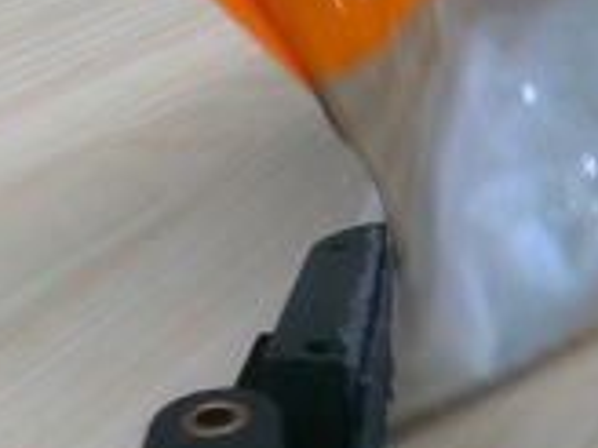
the surface at (406, 198) vs the surface at (92, 391) closest	The surface at (406, 198)
the surface at (89, 140) camera distance	236 millimetres
dist the surface at (406, 198) to the surface at (92, 391)	95 millimetres
the surface at (1, 9) depth estimate	275 millimetres
depth gap the surface at (300, 129) vs the surface at (133, 256)	32 millimetres
camera depth of the surface at (176, 318)	196 millimetres
